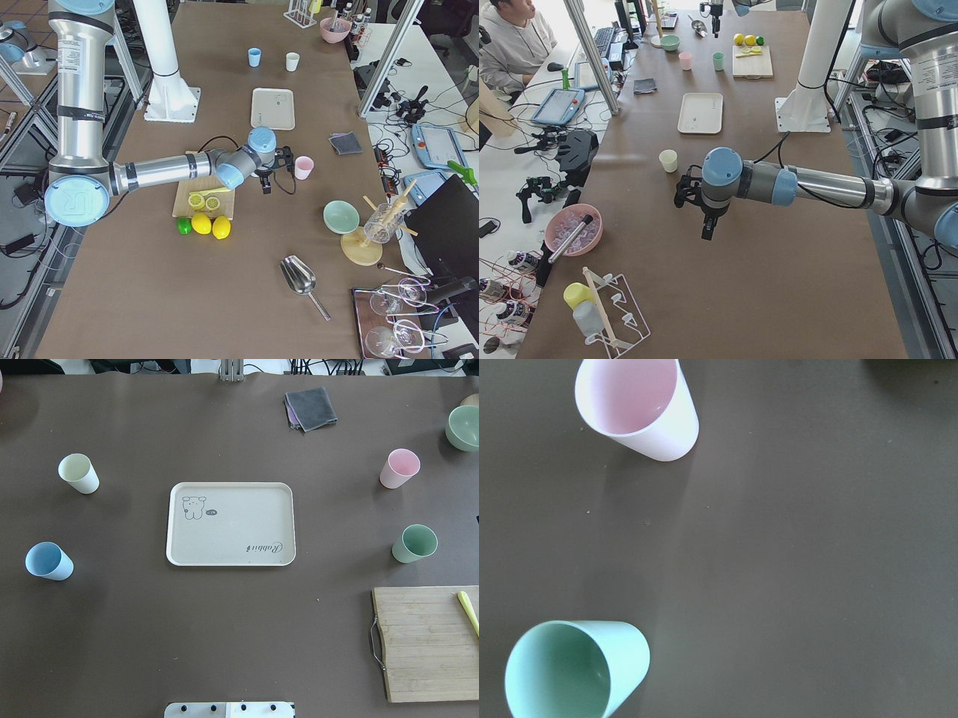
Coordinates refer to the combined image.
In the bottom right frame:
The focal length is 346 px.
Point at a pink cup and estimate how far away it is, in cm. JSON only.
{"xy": [640, 409], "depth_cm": 30.0}
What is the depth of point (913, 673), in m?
0.247
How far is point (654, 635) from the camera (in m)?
0.292
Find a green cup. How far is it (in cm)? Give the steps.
Position in the image: (572, 669)
Endpoints: (505, 669), (648, 669)
Span in the image = 648 - 505 = 143 px
Real span ≈ 10.3 cm
Distance = focal length * real span / span in the image = 346 * 10.3 / 143 = 24.9 cm
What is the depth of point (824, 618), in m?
0.264
